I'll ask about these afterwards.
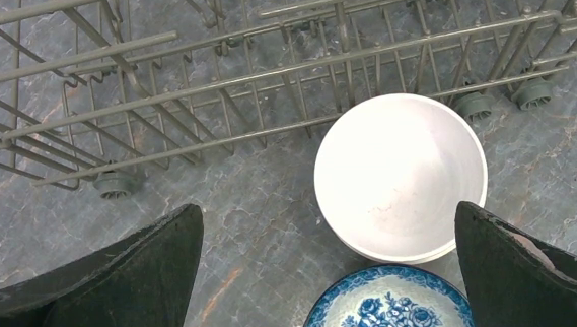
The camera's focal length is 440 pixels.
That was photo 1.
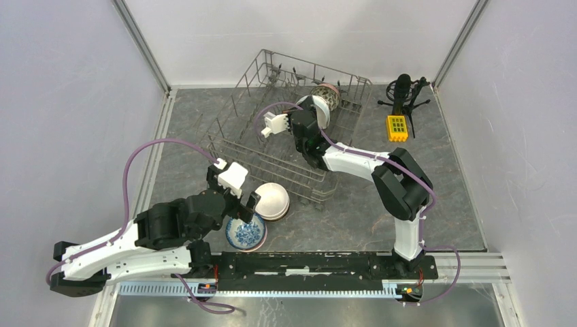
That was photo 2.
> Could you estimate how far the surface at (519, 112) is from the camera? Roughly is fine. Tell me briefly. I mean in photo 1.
Its depth is about 38cm.
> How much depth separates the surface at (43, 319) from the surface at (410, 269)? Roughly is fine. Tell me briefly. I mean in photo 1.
Just about 20cm.
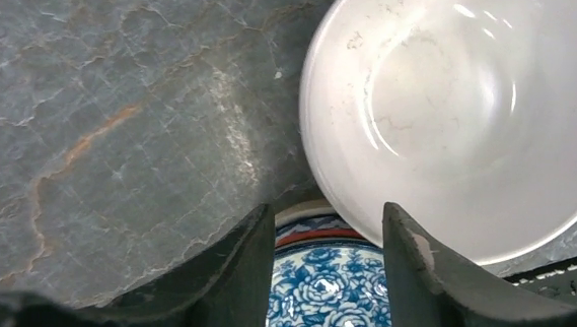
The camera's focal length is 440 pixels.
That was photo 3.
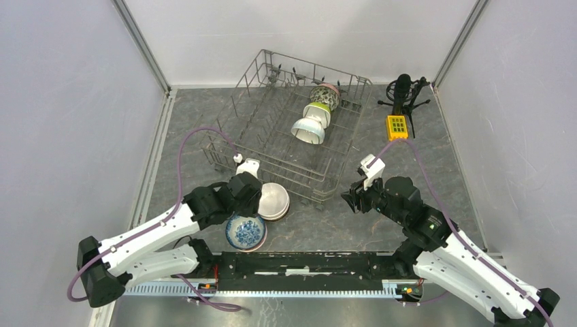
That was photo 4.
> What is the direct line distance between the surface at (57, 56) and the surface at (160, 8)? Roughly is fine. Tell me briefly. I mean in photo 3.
Roughly 6cm in a straight line.
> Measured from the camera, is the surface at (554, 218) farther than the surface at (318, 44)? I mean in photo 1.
No
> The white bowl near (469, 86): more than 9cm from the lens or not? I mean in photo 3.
Yes
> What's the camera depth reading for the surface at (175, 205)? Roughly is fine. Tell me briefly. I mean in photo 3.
26cm from the camera.
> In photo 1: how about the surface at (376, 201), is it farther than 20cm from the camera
Yes
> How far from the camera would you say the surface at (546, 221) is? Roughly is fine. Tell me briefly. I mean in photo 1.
The depth is 35cm.
